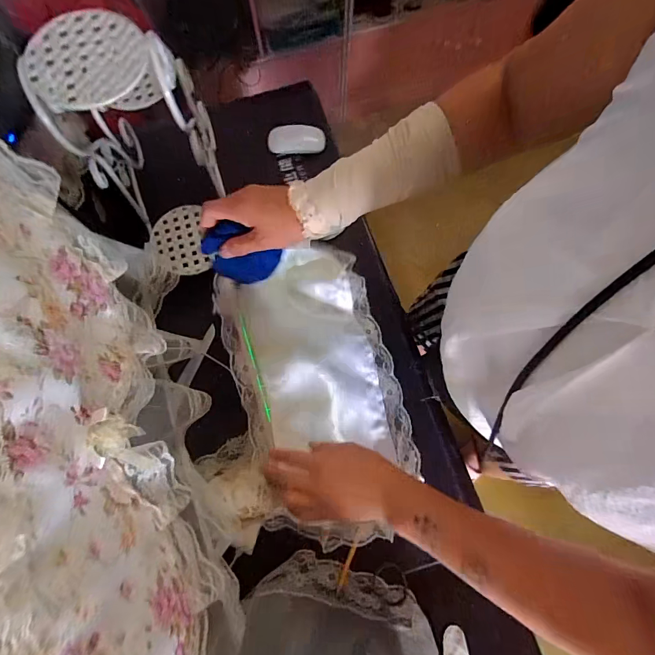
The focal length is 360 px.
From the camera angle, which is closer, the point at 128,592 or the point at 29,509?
the point at 29,509

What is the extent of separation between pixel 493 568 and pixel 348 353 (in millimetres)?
330

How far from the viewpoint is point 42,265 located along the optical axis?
0.302 metres

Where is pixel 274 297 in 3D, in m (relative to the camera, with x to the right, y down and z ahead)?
(-0.085, -0.048, 0.573)

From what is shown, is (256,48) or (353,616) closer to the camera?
(353,616)

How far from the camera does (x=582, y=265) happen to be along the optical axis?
0.684 ft

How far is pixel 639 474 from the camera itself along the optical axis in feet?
0.648

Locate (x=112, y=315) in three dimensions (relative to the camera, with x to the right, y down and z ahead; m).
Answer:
(-0.222, -0.013, 0.369)

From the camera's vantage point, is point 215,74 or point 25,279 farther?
point 215,74

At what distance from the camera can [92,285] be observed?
1.141ft

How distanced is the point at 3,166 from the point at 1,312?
144mm

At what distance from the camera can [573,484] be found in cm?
23.9

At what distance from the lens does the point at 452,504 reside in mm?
363

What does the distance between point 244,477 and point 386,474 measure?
0.249 metres

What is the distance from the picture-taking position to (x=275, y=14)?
43.18 inches

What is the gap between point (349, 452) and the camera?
41.9cm

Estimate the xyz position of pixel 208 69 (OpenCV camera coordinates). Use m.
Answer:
(-0.403, -0.876, 1.214)

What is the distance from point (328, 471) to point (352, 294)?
0.308 metres

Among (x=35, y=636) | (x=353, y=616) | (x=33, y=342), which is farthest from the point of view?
(x=353, y=616)

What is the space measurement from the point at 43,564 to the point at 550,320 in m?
0.345

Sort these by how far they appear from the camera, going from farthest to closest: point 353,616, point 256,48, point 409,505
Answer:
point 256,48, point 353,616, point 409,505

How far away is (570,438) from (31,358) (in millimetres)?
364

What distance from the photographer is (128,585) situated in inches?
10.38
